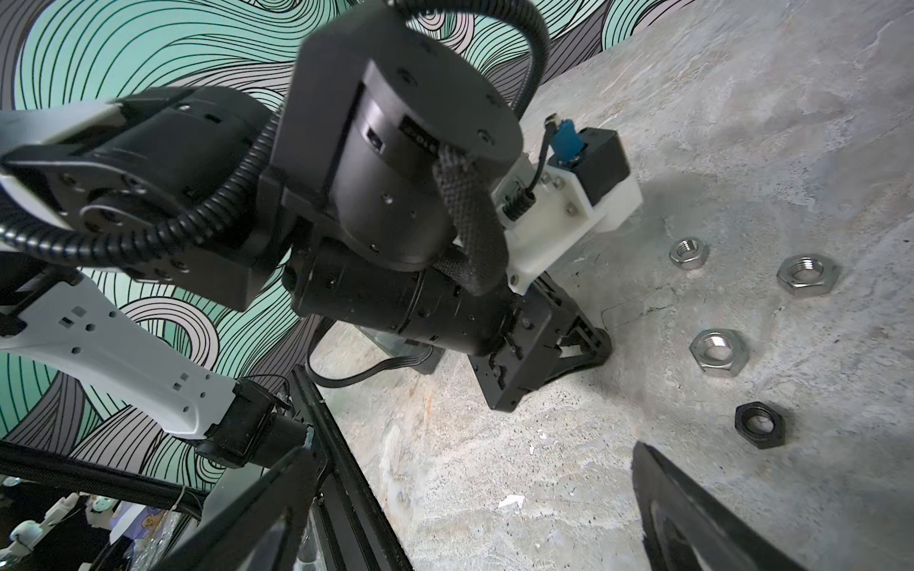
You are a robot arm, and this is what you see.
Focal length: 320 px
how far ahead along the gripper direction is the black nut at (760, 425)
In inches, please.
2.0
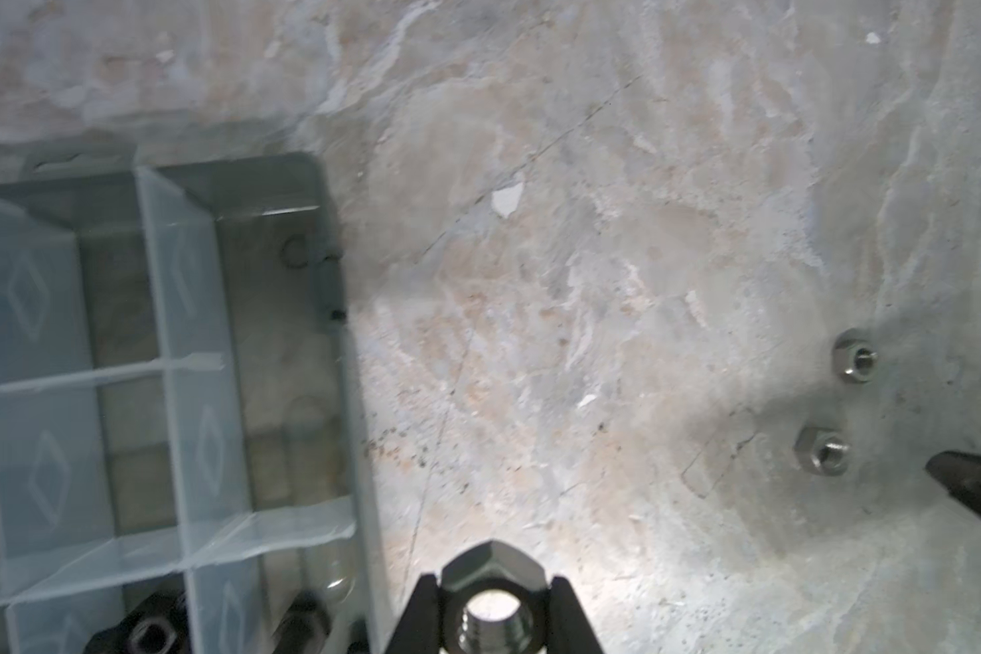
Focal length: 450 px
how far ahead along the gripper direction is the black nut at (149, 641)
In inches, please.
2.5
